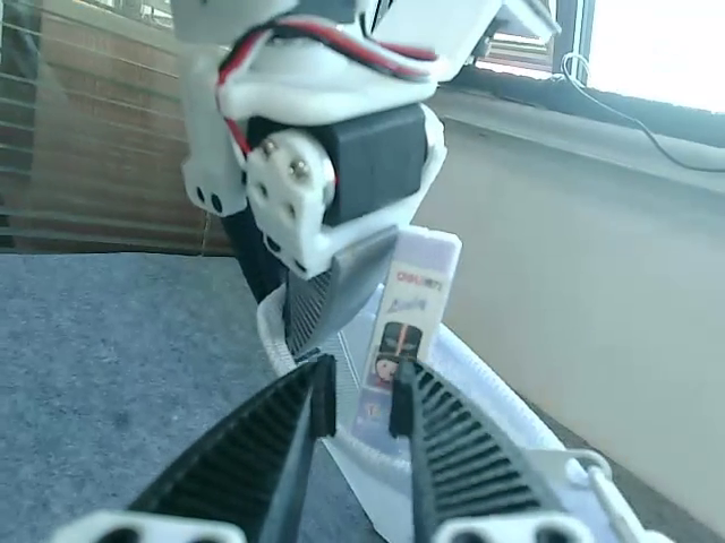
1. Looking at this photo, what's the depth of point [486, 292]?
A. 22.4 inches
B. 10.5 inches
A.
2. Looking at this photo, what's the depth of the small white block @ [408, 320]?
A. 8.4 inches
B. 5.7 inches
B.
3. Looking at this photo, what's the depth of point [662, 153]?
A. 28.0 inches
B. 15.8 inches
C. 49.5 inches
B.
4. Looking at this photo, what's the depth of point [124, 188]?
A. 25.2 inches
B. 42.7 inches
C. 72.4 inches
A.
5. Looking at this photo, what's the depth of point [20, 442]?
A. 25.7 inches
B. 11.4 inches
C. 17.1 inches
B.
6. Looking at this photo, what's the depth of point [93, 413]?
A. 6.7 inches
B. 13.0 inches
B.
